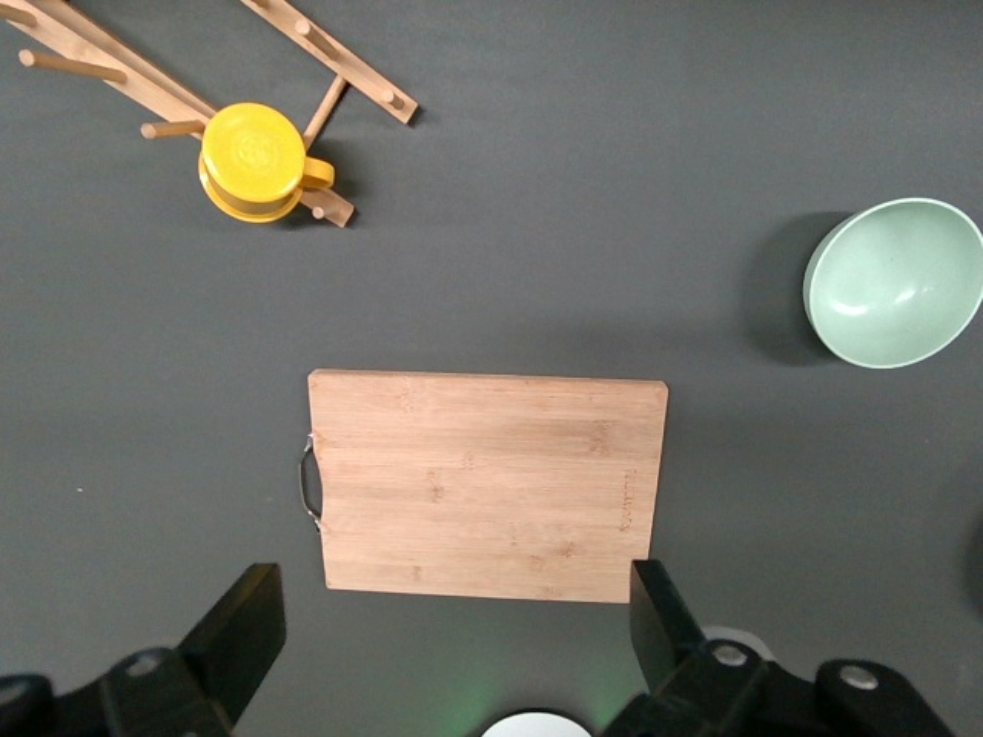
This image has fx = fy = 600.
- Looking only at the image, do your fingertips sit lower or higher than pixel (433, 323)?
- lower
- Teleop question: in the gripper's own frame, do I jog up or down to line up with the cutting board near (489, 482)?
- down
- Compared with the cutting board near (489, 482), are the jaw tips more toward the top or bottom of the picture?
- bottom
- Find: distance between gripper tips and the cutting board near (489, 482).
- 41.2 centimeters
